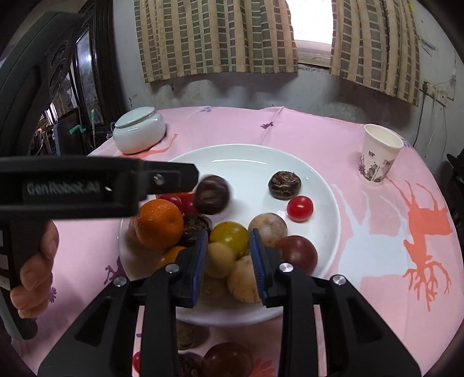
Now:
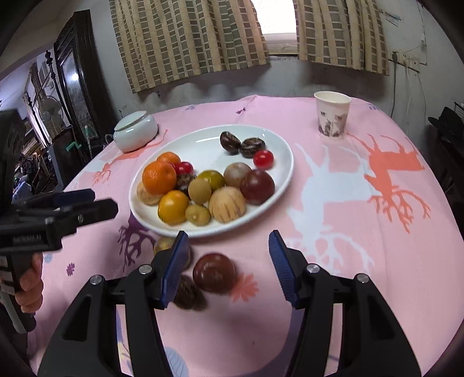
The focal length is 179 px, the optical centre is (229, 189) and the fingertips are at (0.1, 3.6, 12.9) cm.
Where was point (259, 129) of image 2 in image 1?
[292, 159]
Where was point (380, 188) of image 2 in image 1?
[416, 259]
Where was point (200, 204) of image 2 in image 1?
[218, 278]
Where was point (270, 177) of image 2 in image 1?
[313, 248]
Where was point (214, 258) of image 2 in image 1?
[228, 355]
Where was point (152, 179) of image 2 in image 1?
[152, 227]
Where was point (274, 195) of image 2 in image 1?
[314, 271]
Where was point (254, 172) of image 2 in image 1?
[295, 242]
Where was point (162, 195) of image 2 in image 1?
[164, 252]
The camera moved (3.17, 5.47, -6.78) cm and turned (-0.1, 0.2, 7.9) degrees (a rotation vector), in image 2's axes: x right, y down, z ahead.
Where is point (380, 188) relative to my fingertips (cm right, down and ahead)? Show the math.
In image 1: (416, 259)
Lens distortion: too large to triangulate
Estimated depth ≈ 18.1 cm
Right of the camera ≈ 20.9 cm
Down from the camera ≈ -0.1 cm
Offset = (right, down, depth) − fingertips = (20.9, -0.1, 18.1) − (0.1, 3.6, 12.9) = (20.8, -3.7, 5.2) cm
If I closed now, would that point be between the fingertips? no
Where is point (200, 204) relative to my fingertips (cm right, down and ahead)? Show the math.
In image 1: (218, 278)
Lens distortion: too large to triangulate
Estimated depth ≈ 20.0 cm
Right of the camera = (x − centre x) × depth / focal length = (200 − 229) × 20.0 / 179 = -3.2 cm
Down from the camera = (y − centre y) × depth / focal length = (204 − 189) × 20.0 / 179 = 1.7 cm
Offset = (right, down, depth) − fingertips = (-3.2, 1.7, 20.0) − (0.1, 3.6, 12.9) = (-3.3, -1.9, 7.1) cm
If I closed now, would that point be between the fingertips? no
